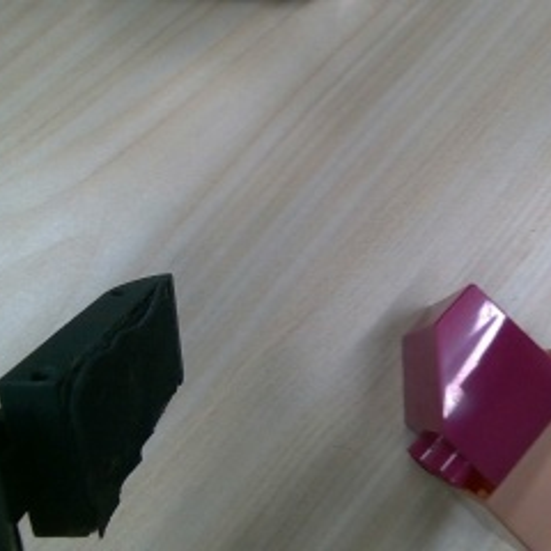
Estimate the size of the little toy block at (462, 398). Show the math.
Actual span ~ 3.9 cm
Edges: (411, 456), (522, 331)
Apparent span = sqrt((522 - 411)**2 + (456 - 331)**2) = 167 px
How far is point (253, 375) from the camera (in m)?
0.130
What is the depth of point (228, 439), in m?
0.126
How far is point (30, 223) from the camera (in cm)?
13.3
